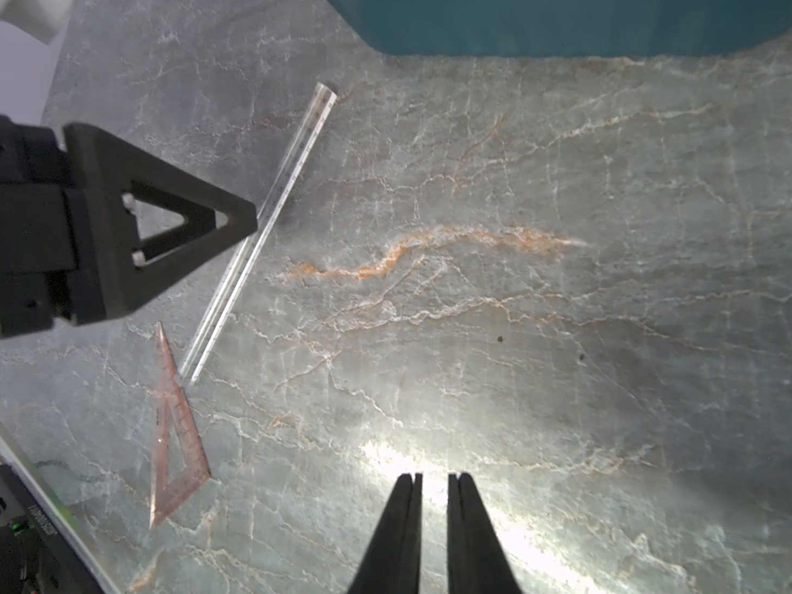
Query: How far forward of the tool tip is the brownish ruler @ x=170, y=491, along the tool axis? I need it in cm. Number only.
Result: 10.1
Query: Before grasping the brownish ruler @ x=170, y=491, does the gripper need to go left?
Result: Yes.
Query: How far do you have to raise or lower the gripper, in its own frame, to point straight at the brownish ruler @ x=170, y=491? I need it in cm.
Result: down by 13.7
